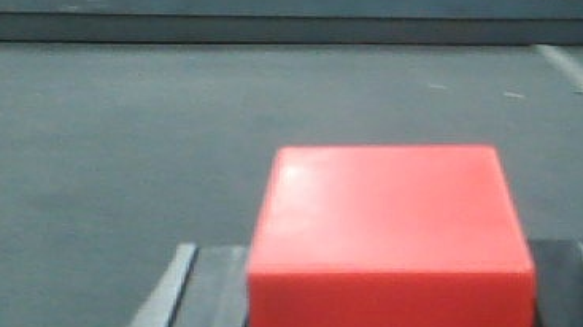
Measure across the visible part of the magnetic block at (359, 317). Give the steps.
Physical size ≈ 3.3 cm
Edges: (250, 317), (531, 317)
Size in the image = 531 − 250 = 281 px
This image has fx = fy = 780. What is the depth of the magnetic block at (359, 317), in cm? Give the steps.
Distance from the camera = focal length × physical size / size in the image = 780 × 3.3 / 281 = 9.2 cm
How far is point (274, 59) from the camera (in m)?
1.073
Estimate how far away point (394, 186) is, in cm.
10.7
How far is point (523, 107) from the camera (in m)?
0.939
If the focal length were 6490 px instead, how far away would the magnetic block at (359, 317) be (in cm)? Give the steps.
Distance from the camera = focal length × physical size / size in the image = 6490 × 3.3 / 281 = 76.2 cm
